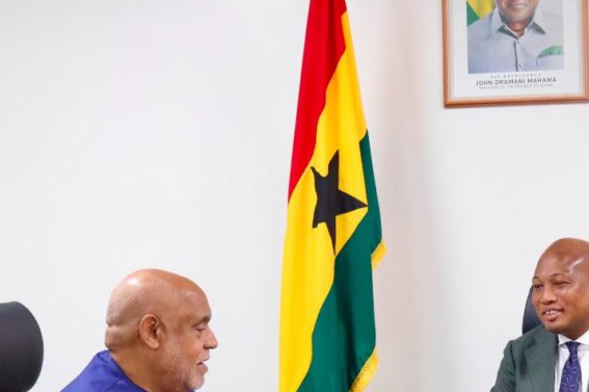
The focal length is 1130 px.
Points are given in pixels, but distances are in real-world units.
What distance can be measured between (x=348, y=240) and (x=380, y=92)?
0.66 metres

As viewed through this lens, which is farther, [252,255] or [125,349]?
[252,255]

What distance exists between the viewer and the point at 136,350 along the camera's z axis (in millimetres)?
2612

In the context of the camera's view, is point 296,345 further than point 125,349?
Yes

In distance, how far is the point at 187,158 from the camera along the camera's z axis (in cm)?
479

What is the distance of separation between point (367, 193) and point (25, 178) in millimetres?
1603

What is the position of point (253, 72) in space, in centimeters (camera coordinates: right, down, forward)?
(-17, -51, 470)

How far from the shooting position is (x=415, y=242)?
451 cm

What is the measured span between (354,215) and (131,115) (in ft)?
3.83

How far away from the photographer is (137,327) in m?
2.60

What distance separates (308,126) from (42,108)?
4.35ft

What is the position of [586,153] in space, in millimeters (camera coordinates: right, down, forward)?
(1125, -166, 4295)

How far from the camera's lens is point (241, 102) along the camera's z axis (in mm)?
4718

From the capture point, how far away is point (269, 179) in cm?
469

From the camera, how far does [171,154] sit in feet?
15.8

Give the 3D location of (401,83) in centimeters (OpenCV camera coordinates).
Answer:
(43, -45, 452)

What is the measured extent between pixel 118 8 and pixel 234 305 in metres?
1.35

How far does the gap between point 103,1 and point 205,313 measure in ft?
8.43

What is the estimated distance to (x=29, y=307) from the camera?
16.2 ft

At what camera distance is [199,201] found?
4.77 meters
